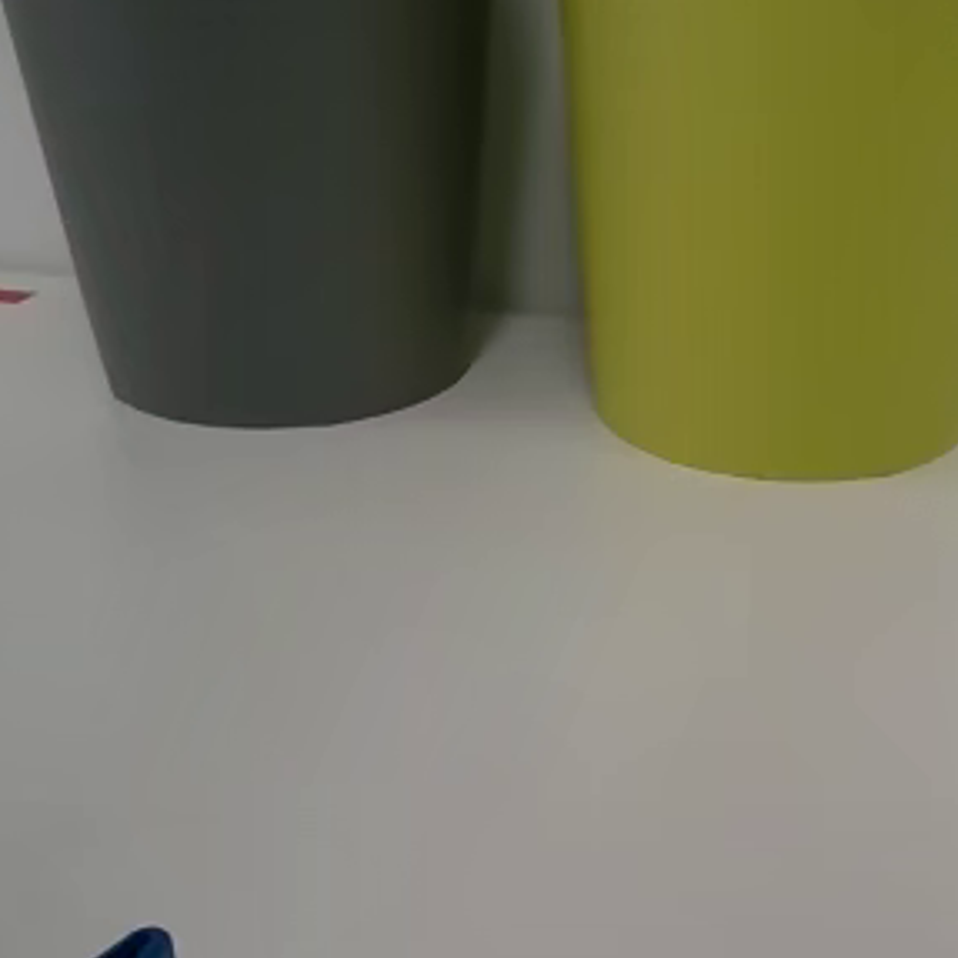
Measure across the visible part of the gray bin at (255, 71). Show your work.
Real size ~ 16.8 cm
Edge pixels: (26, 81), (482, 108)
Size in the image = sqrt((482 - 26)**2 + (108 - 81)**2) = 457 px
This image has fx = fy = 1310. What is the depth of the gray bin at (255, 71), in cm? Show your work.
Distance = focal length * real size / size in the image = 1310 * 16.8 / 457 = 48.2 cm
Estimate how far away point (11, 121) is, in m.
0.667
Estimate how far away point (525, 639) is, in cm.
38.9
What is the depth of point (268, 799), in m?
0.319
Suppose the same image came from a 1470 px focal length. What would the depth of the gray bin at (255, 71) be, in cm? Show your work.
Distance = focal length * real size / size in the image = 1470 * 16.8 / 457 = 54.0 cm
